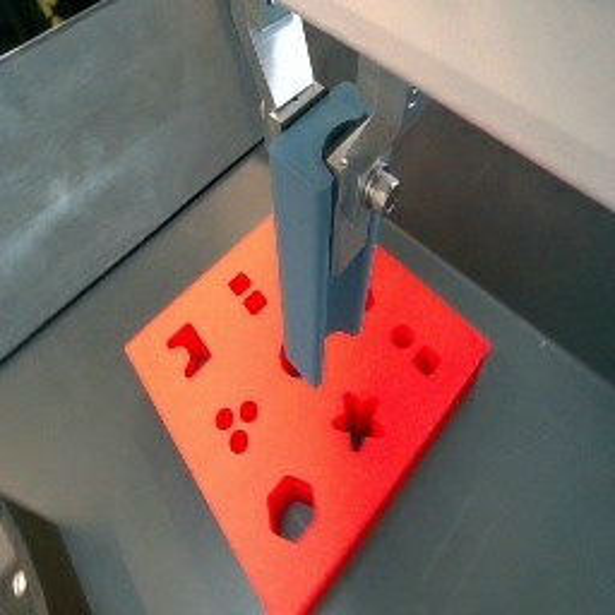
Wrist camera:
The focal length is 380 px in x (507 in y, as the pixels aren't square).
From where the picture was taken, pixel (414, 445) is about 0.276 m away.
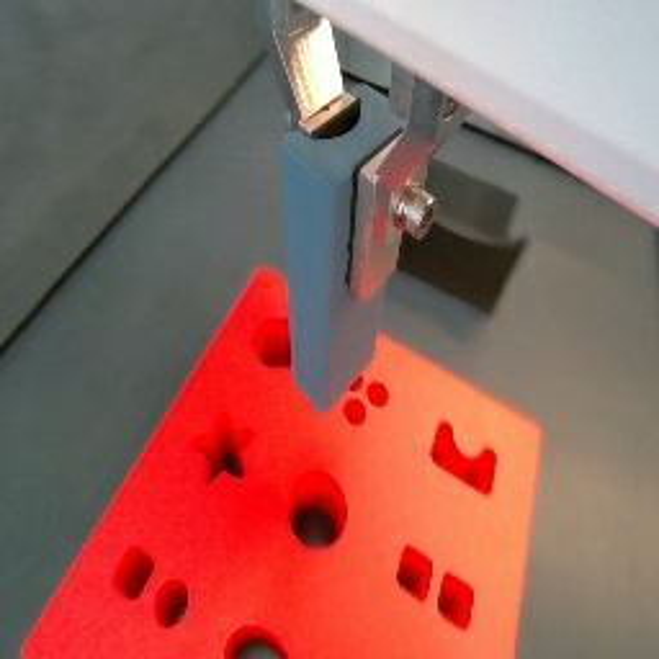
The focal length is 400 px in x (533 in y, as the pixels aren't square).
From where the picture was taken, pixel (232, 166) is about 0.457 m away.
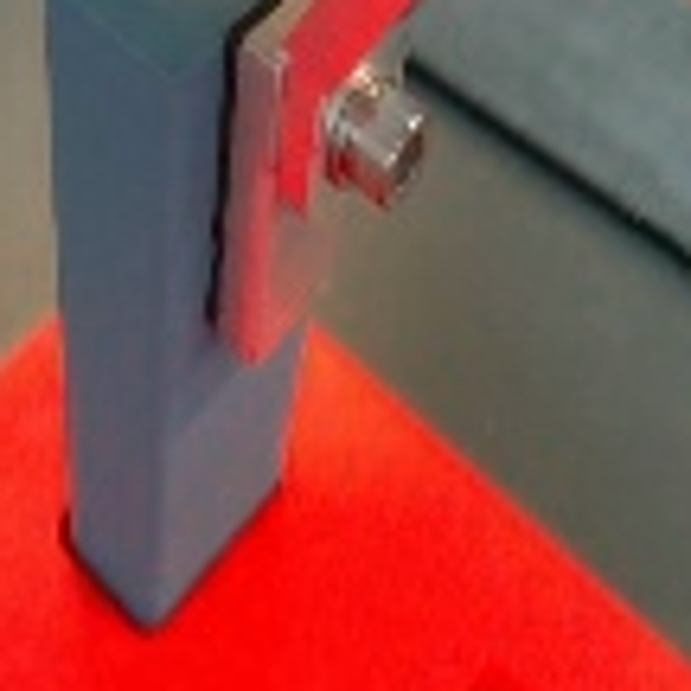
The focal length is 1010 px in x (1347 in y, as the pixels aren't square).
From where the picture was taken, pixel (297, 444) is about 0.203 m away.
